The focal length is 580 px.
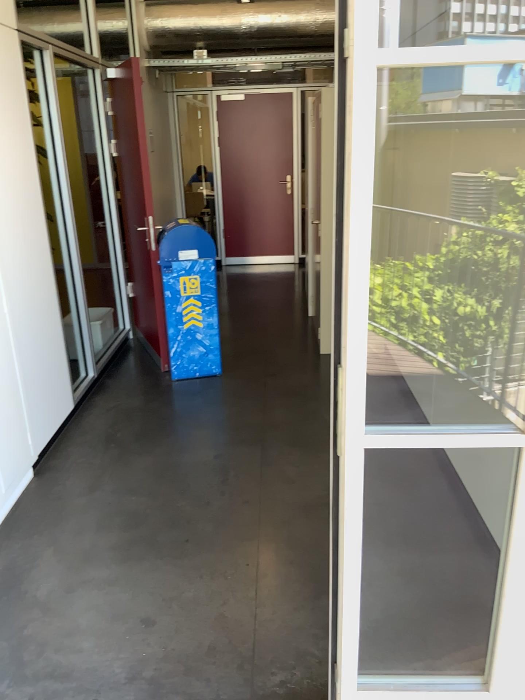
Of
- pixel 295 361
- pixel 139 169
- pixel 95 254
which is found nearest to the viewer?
pixel 139 169

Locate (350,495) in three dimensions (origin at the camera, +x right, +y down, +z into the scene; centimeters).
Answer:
(21, 36, 137)

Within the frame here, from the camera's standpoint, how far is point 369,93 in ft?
3.49

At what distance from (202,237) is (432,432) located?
2.88 m

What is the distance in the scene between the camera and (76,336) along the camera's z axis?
3.66 meters

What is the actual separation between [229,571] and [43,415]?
4.62 feet

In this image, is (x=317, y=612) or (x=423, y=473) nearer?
(x=317, y=612)

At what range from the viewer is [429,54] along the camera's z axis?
1.04 metres

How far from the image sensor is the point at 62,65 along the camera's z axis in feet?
11.4

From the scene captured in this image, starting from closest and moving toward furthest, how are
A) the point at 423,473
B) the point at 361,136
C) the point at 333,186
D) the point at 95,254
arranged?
the point at 361,136 → the point at 333,186 → the point at 423,473 → the point at 95,254

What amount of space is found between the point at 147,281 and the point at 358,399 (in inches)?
127

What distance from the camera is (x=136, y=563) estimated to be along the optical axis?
2340 mm

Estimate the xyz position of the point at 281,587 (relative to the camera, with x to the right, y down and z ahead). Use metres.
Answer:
(0.08, 0.92, 2.19)

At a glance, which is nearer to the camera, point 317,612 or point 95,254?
point 317,612

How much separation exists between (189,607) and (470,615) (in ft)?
3.26

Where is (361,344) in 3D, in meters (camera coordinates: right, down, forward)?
(0.21, 0.00, 1.24)

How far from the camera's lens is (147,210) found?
392cm

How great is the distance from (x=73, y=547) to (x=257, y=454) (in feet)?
3.46

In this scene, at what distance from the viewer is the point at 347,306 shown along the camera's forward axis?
1195mm

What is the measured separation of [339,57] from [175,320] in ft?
9.98

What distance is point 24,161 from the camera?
287 cm

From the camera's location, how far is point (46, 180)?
10.6 ft

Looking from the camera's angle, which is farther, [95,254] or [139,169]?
[95,254]
